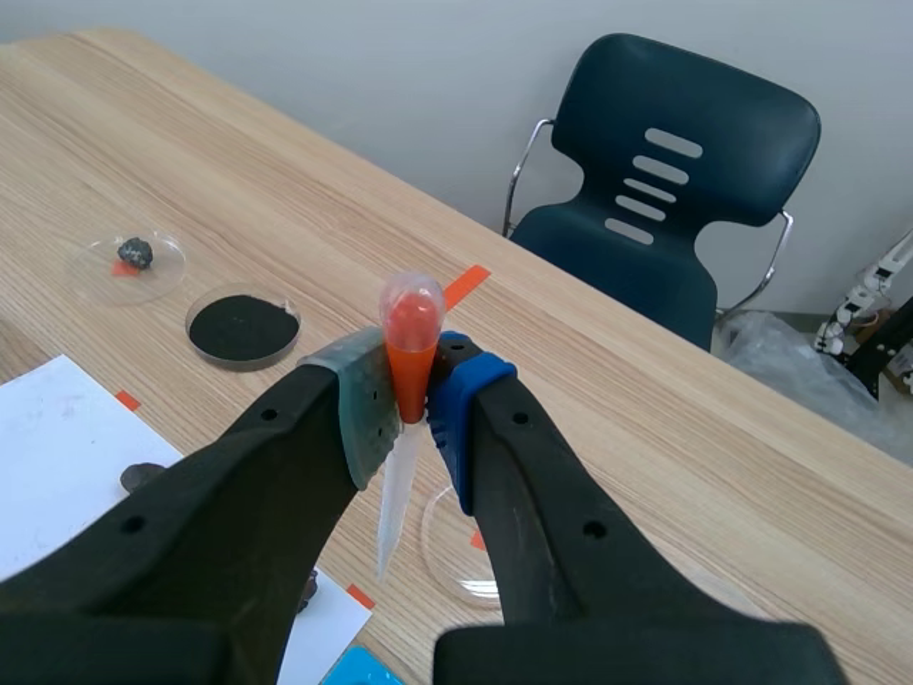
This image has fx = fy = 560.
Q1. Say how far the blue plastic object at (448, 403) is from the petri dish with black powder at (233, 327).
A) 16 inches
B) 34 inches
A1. A)

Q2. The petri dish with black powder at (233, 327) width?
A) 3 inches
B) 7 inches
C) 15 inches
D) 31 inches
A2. A)

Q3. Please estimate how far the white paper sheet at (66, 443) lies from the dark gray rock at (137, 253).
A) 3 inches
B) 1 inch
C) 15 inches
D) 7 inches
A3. D)

